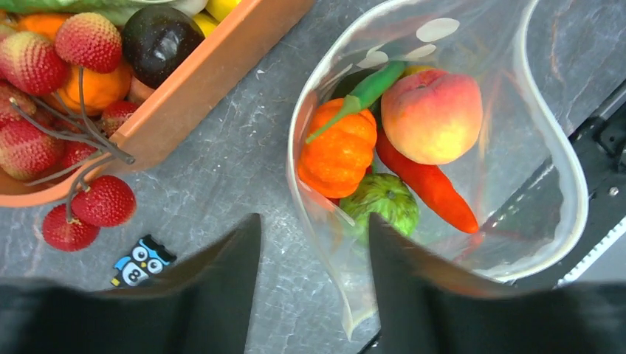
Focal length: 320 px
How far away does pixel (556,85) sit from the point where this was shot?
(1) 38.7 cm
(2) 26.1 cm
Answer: (1) 38.7 cm
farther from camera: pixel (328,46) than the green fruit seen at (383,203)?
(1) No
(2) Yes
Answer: (2) Yes
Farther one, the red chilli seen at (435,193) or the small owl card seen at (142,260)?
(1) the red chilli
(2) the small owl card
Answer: (2) the small owl card
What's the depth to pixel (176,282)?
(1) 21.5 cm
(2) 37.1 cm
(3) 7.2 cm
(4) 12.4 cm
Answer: (3) 7.2 cm
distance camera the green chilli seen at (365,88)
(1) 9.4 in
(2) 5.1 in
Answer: (1) 9.4 in
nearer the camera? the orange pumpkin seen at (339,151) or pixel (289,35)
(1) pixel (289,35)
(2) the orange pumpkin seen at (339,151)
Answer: (2) the orange pumpkin seen at (339,151)
